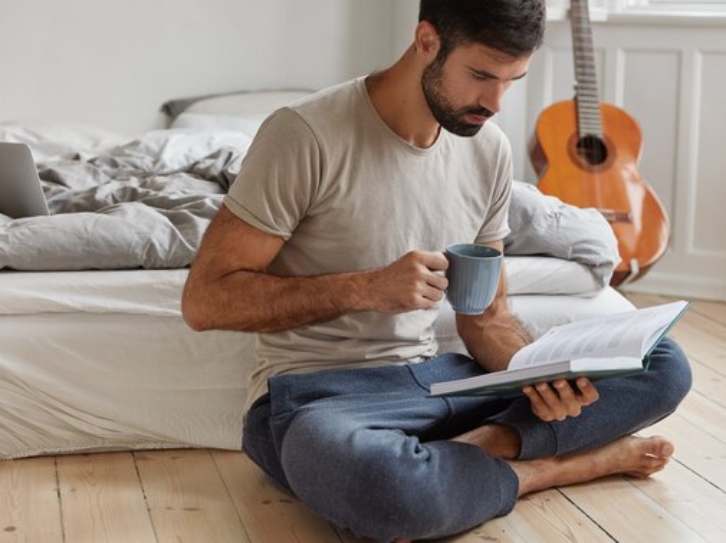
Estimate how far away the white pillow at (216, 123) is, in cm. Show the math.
Opposite edges: (174, 119), (259, 127)
Physical span: about 27.1 cm
Apparent span = sqrt((259 - 174)^2 + (127 - 119)^2) = 85 px
Focal length: about 1330 px
Distance from the camera = focal length * physical span / apparent span = 1330 * 27.1 / 85 = 424.0 cm
